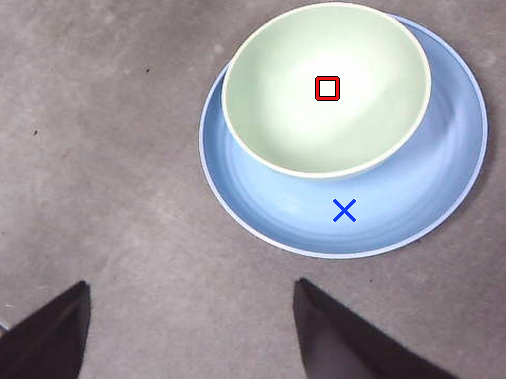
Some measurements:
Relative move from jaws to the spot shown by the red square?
11 cm to the right, then 0 cm up, then 29 cm forward

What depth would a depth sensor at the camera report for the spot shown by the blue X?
Approximately 35 cm

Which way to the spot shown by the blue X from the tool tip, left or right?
Right

